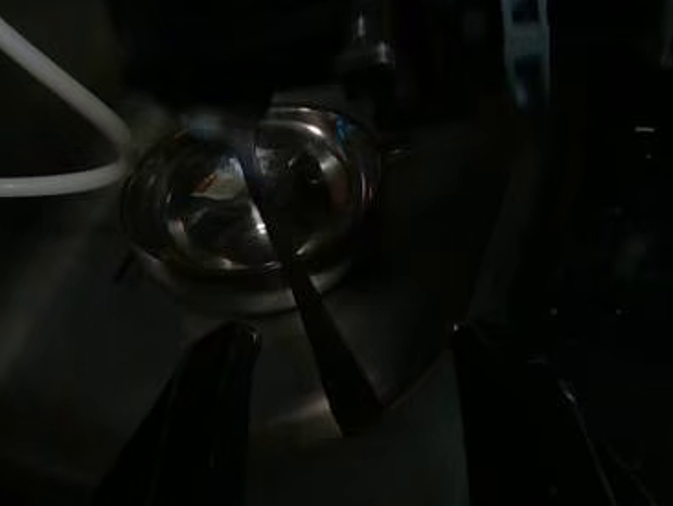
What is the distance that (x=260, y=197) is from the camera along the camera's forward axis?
494 millimetres

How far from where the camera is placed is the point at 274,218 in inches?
19.11

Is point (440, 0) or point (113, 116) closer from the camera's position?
point (440, 0)

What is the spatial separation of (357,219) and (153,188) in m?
0.132

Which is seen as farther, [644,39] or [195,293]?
[195,293]

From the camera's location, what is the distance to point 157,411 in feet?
0.274

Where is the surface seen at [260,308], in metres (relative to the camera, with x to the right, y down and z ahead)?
(-0.049, 0.035, 0.469)

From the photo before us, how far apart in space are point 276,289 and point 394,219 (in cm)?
9.5

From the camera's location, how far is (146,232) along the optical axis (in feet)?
1.491

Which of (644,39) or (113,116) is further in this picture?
(113,116)

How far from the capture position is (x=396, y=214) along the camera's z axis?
50.1cm

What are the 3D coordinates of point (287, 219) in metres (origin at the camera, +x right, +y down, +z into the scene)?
(-0.033, -0.022, 0.486)

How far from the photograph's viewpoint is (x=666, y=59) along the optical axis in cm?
16.6

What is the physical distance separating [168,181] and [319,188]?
9.9 cm

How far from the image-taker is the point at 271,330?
1.550 ft

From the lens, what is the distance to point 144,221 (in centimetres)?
45.8

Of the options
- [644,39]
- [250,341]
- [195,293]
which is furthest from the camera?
[195,293]

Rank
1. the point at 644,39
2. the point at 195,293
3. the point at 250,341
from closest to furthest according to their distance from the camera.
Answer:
1. the point at 250,341
2. the point at 644,39
3. the point at 195,293

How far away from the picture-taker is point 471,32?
0.169 meters

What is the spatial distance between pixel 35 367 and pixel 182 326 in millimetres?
97

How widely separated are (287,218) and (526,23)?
13.08 inches

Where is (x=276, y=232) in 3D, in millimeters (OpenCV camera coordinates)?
(-39, -13, 477)

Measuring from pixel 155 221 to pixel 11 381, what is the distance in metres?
0.135
